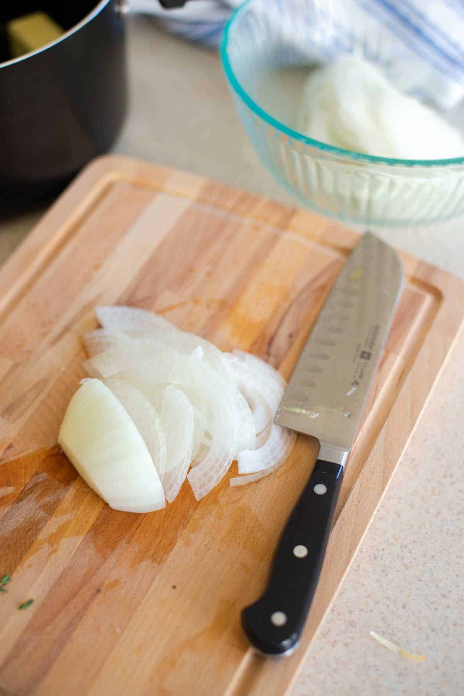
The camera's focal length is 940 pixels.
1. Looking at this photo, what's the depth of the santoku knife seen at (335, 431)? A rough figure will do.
50 cm
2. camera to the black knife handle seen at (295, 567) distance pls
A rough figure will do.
45 cm
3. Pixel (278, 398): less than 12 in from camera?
no
